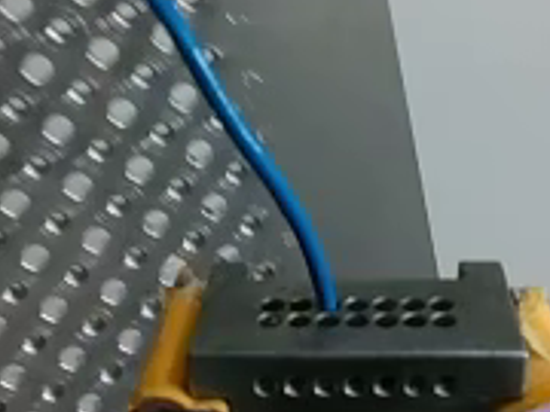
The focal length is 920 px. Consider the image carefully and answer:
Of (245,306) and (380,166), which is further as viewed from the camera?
(380,166)

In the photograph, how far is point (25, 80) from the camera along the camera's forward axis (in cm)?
28.7

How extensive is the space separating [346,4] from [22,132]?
110mm

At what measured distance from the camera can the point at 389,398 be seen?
0.119 m

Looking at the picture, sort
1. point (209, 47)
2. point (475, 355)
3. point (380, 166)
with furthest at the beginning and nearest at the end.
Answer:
1. point (380, 166)
2. point (209, 47)
3. point (475, 355)

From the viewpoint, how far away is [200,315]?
0.126 m

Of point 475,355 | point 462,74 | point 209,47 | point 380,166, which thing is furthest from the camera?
point 462,74

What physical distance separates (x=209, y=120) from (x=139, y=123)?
0.022 m

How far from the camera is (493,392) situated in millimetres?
118

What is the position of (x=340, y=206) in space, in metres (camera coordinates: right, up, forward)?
(0.023, 0.000, 0.319)

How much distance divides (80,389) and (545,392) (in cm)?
23.6

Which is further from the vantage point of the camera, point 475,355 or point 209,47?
point 209,47

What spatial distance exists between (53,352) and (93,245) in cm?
4.1

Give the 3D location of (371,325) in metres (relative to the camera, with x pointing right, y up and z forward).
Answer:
(0.013, -0.016, 0.122)

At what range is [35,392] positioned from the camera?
0.324 meters

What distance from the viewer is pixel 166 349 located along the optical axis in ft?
0.415

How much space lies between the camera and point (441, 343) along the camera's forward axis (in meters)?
0.118

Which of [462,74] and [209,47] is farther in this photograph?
[462,74]

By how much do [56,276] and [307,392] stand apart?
20.6cm

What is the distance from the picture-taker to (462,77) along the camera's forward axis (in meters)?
0.721

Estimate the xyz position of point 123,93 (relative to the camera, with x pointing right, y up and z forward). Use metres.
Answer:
(-0.047, 0.036, 0.293)

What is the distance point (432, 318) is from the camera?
0.404ft
